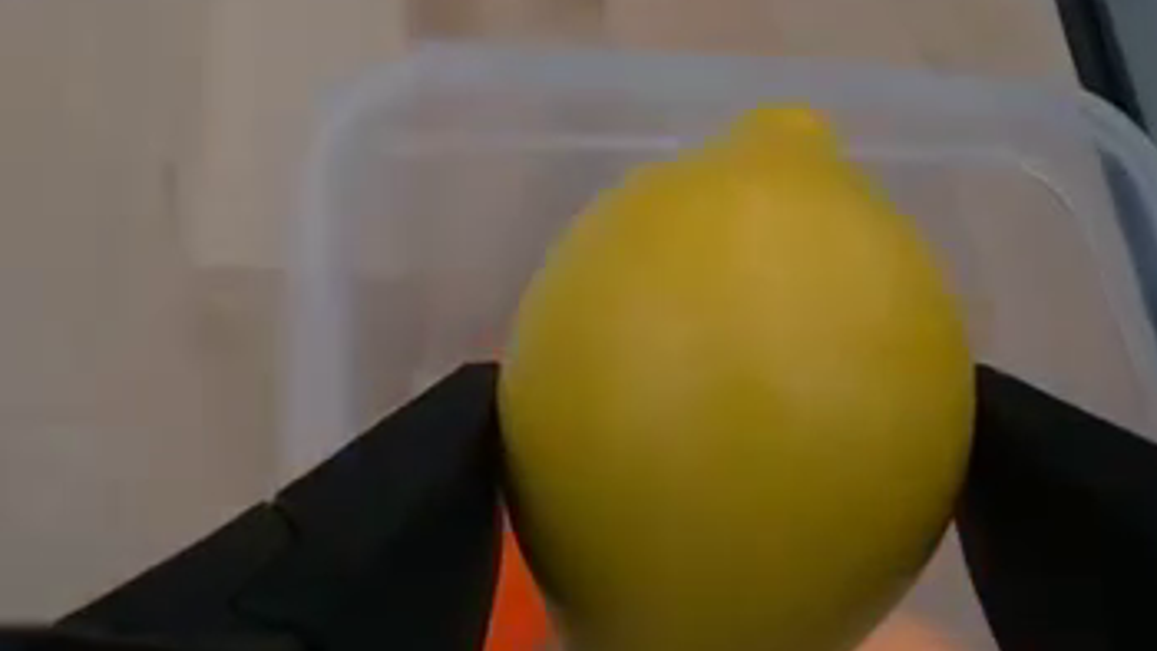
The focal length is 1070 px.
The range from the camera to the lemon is 8.6 cm.
